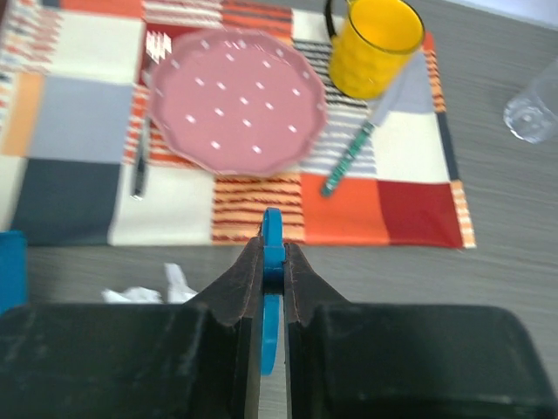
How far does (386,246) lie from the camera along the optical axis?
368 millimetres

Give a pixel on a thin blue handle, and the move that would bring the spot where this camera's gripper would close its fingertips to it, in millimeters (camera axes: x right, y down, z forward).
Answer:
[274,228], offset (0, -10, -8)

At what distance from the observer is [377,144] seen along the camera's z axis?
16.07 inches

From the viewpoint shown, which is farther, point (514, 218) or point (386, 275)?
point (514, 218)

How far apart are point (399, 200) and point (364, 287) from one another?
0.358 feet

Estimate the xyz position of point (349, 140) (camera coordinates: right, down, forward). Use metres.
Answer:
(0.081, -0.081, 0.402)

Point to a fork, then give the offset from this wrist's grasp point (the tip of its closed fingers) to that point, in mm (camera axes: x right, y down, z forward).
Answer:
(139, 161), offset (-140, -66, 197)

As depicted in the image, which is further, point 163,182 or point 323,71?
point 323,71

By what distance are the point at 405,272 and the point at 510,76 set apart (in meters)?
0.361

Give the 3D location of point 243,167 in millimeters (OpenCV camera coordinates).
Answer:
(-38, -44, 358)

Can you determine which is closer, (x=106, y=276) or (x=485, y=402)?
(x=485, y=402)

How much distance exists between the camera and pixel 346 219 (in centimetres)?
36.4

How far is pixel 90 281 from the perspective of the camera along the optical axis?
30.3 centimetres

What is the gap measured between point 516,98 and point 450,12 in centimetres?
17.9

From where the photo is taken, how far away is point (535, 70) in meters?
0.514

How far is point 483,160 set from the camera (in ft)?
1.424

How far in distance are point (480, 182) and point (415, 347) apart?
18.07 inches

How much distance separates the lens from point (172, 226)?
32.9 centimetres

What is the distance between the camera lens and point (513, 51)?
520mm
